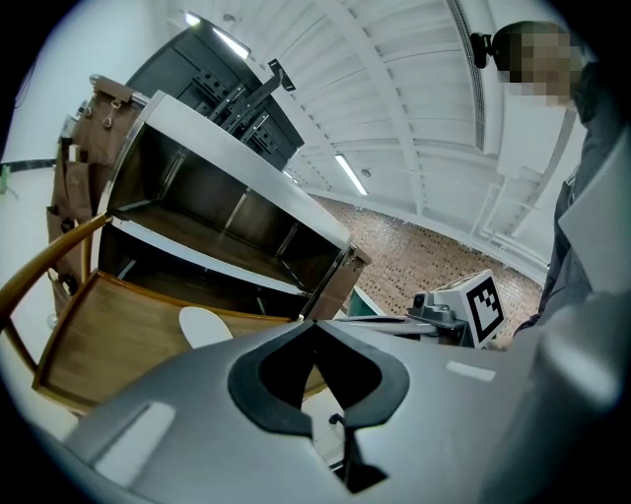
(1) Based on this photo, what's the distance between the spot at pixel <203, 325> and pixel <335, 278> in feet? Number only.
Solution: 1.7
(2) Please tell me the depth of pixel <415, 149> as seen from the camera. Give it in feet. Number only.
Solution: 6.6
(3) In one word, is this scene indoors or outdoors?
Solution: Indoors
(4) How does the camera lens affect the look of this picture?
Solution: Fisheye distortion with dark corners
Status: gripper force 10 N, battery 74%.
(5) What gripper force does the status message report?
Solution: The reported gripper force is 10 N.
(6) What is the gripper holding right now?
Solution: Nothing that can be seen
